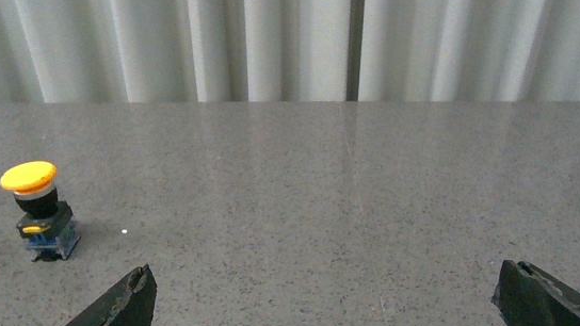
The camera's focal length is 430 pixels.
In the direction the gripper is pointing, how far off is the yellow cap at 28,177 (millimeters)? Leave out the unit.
201
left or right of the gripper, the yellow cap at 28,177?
left
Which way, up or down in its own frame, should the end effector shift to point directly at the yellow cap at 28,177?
down
